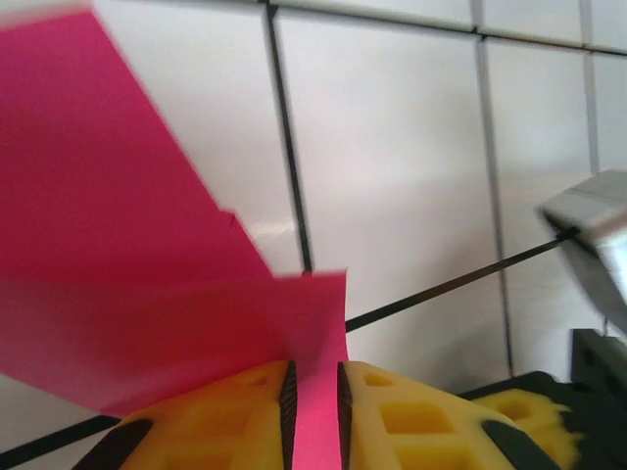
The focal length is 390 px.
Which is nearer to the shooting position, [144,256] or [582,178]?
[144,256]

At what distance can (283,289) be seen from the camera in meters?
0.099

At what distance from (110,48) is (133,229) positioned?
42 millimetres

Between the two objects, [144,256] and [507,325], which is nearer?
[144,256]

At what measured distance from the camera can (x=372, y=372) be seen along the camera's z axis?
0.270 ft

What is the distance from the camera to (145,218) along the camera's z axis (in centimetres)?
8.7

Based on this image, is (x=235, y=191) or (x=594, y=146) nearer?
(x=235, y=191)

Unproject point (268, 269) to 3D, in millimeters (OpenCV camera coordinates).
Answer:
(-12, 9, 111)

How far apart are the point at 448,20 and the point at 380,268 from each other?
102mm

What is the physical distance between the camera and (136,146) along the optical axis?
0.286 feet

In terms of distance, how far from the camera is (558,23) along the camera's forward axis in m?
0.196

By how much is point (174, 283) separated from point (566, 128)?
0.697ft

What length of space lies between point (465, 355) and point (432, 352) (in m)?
0.021

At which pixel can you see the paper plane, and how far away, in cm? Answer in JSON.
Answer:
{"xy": [118, 245], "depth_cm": 8.3}

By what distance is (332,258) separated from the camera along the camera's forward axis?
0.406 feet

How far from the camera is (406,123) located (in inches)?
5.50

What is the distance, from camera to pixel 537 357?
192mm

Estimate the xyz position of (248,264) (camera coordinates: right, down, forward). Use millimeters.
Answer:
(-17, 7, 105)
